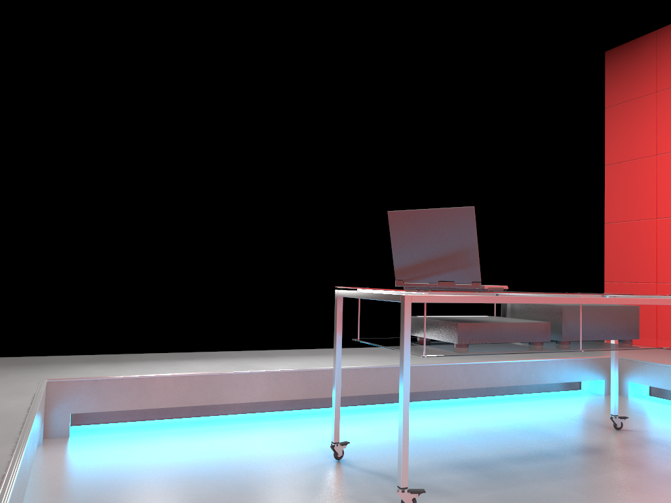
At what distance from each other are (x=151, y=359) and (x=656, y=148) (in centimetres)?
403

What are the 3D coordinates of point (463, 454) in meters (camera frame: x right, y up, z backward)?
(0.54, -0.85, -2.43)

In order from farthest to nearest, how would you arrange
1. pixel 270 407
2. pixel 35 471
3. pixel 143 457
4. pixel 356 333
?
pixel 356 333
pixel 270 407
pixel 143 457
pixel 35 471

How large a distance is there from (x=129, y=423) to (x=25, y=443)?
1268 mm

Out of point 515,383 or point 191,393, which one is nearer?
point 191,393

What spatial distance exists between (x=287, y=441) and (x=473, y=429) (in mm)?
930

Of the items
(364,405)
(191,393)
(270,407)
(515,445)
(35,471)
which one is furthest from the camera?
(364,405)

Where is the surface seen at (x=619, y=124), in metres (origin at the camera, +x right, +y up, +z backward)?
(2.38, 1.06, -4.87)

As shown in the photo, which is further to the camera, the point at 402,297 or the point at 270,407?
the point at 270,407

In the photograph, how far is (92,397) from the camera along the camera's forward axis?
2582 mm

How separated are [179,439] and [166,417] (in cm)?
38

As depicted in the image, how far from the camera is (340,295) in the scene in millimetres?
2286

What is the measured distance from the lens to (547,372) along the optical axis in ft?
11.9

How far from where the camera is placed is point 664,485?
2.11m

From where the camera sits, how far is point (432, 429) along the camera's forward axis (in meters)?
2.82

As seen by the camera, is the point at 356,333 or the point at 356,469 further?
the point at 356,333

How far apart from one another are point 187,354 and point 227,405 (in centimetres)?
56

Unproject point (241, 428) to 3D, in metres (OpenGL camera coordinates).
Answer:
(-0.45, -0.84, -2.75)

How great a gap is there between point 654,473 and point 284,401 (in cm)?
176

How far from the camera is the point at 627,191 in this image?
4.78 m

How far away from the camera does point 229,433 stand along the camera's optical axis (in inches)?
105

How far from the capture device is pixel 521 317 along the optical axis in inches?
98.5

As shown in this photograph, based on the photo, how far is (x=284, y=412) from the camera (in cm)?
309
